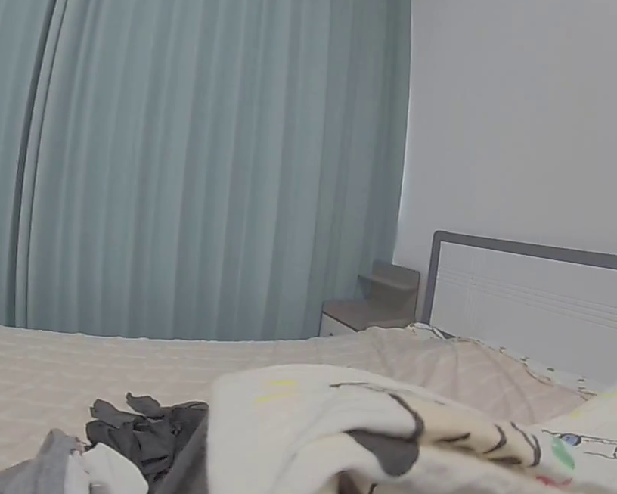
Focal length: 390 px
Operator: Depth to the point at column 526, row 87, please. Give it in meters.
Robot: 1.354 meters.
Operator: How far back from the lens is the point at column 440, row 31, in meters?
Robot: 1.742 meters.
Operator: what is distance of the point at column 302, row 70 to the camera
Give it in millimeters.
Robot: 1671 millimeters.
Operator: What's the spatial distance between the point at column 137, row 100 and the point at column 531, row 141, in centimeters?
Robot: 152.6 centimeters.
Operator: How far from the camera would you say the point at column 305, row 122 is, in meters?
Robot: 1.714 meters.
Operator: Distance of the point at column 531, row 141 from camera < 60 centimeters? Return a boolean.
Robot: False
